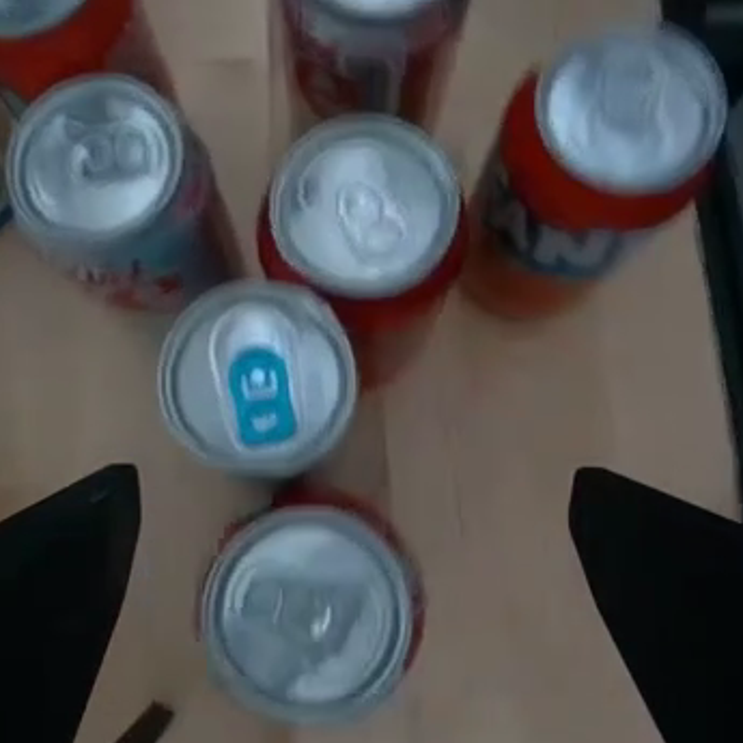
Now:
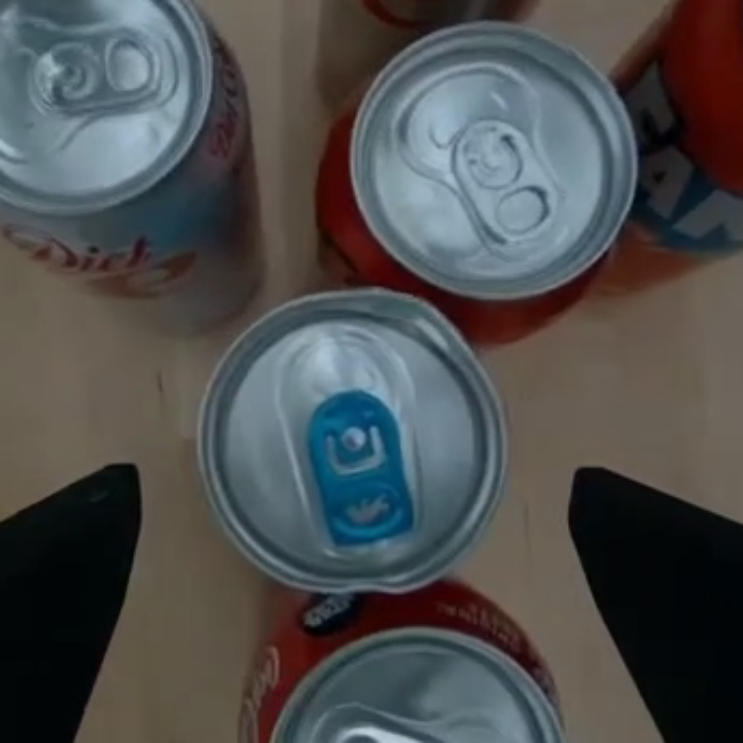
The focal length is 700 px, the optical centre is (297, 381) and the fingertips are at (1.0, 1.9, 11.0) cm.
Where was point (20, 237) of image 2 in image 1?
[58, 262]
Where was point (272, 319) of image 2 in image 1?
[209, 303]
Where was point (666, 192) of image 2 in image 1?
[518, 231]
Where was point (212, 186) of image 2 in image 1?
[184, 227]
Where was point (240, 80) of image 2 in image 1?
[205, 159]
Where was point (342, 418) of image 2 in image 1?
[250, 363]
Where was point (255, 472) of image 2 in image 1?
[196, 399]
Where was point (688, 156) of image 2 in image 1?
[523, 204]
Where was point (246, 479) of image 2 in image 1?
[190, 402]
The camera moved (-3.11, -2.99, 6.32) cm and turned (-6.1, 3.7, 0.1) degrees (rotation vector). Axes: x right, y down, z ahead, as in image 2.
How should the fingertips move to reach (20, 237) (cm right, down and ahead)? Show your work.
In image 1: (58, 262)
Lens distortion: small
Without the rotation = (58, 262) rotated by (6.1, -3.7, -0.1) degrees = (-1, 180)
Disparity in y = 180 - 237 = -57 px
Pixels from centre = 180 - 381 = -201 px
Depth = (focal length × move down - pixels from centre × move ahead) / disparity = (700 × (-2.99) - (-201) × 6.32) / (-57) = (-2093 - (-1270.32)) / (-57) = -822.68 / (-57) = 14.4 cm
Right of the camera = (x - centre x) × depth / focal length = (20 - 297) × 14.4 / 700 = -5.7 cm
Down from the camera = (y - centre y) × depth / focal length = (237 - 381) × 14.4 / 700 = -3.0 cm
Offset = (right, down, depth) - fingertips = (-5.7, -3.0, 14.4) - (1.0, 1.9, 11.0) = (-6.7, -4.9, 3.4) cm
Between the fingers? no
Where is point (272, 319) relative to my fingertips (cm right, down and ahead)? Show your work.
In image 1: (209, 303)
Lens distortion: small
Without the rotation = (209, 303) rotated by (6.1, -3.7, -0.1) degrees = (160, 225)
Disparity in x = 160 - 272 = -112 px
Pixels from centre = 160 - 297 = -137 px
Depth = (focal length × move right - pixels from centre × move ahead) / disparity = (700 × (-3.11) - (-137) × 6.32) / (-112) = (-2177 - (-865.84)) / (-112) = -1311.16 / (-112) = 11.7 cm
Right of the camera = (x - centre x) × depth / focal length = (272 - 297) × 11.7 / 700 = -0.4 cm
Down from the camera = (y - centre y) × depth / focal length = (319 - 381) × 11.7 / 700 = -1.0 cm
Offset = (right, down, depth) - fingertips = (-0.4, -1.0, 11.7) - (1.0, 1.9, 11.0) = (-1.4, -2.9, 0.7) cm
Between the fingers? no
